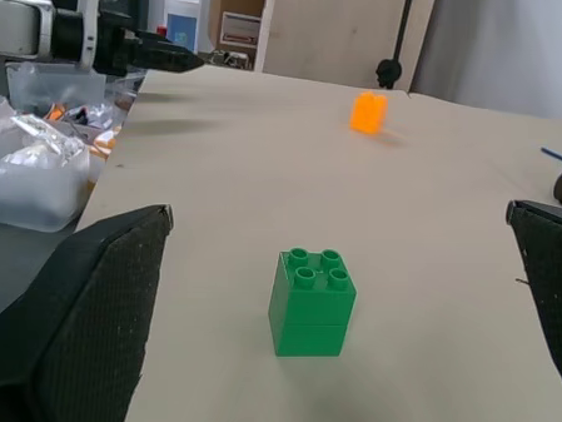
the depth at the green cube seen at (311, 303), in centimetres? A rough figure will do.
approx. 23 cm

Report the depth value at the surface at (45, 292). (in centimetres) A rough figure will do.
approx. 7 cm

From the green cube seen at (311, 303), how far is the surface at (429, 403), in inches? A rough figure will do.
approx. 3 in

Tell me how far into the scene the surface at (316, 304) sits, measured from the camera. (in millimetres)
approx. 229 mm

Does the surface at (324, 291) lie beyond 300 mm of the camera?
nope

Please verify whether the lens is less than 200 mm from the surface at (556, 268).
yep

